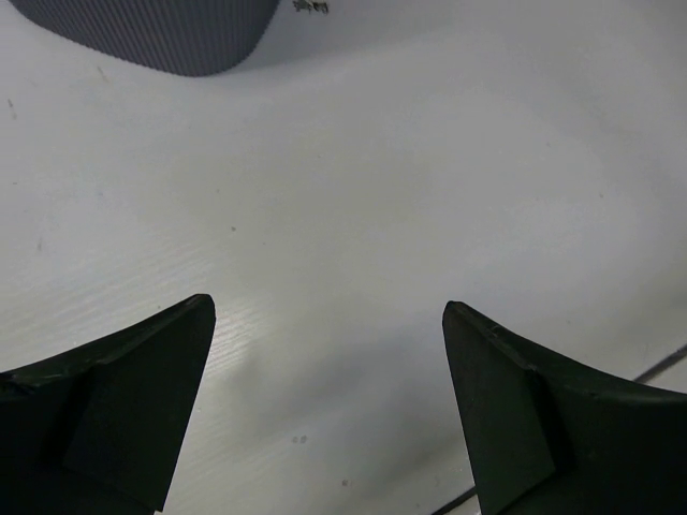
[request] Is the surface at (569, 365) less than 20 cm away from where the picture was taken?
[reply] Yes.
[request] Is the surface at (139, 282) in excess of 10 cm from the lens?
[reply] Yes.
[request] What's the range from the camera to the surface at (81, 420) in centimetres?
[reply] 7.5 cm.
